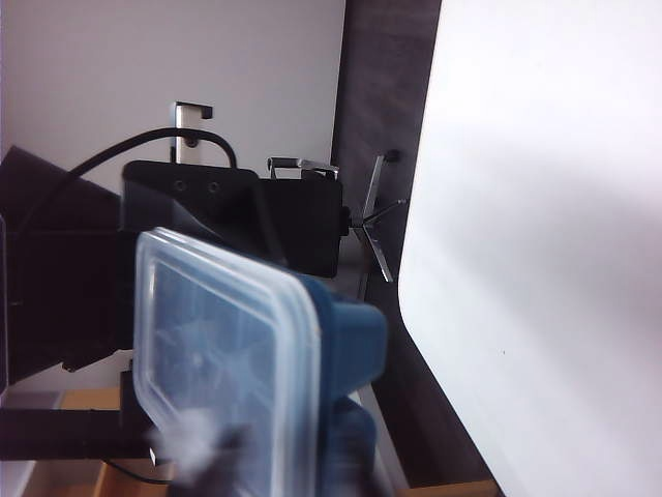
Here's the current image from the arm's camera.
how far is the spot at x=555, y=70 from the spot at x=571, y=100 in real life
1.0 in or so.
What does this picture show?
A sideways view of a room with a blurry blue container with a clear lid up close, a large white surface on the right, and a black office chair in the background.
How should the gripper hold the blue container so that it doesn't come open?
Grip it gently by its sides, keeping the lid pressed on
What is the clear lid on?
A blue container
